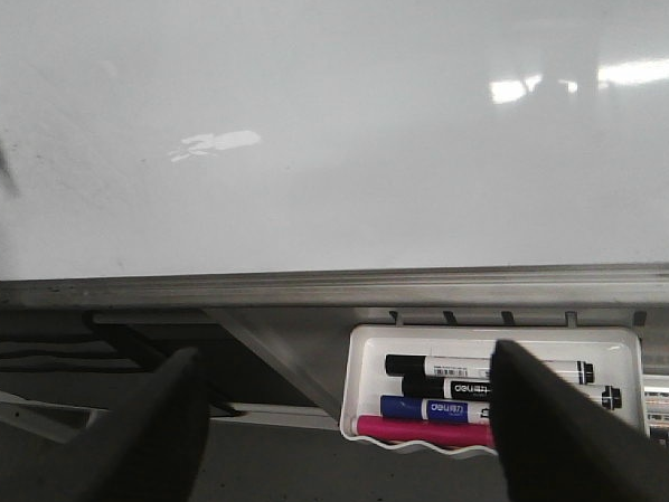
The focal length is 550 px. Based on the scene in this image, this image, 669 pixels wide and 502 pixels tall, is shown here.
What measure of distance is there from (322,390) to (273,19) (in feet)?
1.407

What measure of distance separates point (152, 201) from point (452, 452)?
258mm

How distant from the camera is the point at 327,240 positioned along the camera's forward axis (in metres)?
0.283

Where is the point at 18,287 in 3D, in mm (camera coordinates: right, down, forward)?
(-217, 25, 385)

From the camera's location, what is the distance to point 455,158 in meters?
0.244

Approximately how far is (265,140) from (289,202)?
0.111 feet

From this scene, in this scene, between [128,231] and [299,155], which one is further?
[128,231]

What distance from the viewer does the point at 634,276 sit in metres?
0.233

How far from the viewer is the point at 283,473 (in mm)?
1173

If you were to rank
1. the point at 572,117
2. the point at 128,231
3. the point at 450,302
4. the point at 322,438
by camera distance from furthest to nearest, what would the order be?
the point at 322,438
the point at 128,231
the point at 450,302
the point at 572,117

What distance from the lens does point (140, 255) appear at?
1.099 feet

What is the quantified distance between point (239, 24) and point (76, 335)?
1.351ft

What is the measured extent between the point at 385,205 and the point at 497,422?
0.167m

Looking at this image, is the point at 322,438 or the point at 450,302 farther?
the point at 322,438

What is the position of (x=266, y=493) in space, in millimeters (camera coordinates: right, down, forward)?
(-140, 504, 1163)

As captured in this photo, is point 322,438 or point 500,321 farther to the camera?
point 322,438

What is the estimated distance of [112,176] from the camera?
0.322 meters

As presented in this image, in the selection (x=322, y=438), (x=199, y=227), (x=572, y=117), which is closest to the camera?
(x=572, y=117)

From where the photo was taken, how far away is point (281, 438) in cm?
121.4

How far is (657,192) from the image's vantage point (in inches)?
8.61

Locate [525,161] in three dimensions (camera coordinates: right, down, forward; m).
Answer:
(0.082, -0.038, 0.233)

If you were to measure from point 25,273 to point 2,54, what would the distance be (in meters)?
0.143

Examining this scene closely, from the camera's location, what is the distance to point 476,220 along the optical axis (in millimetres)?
250
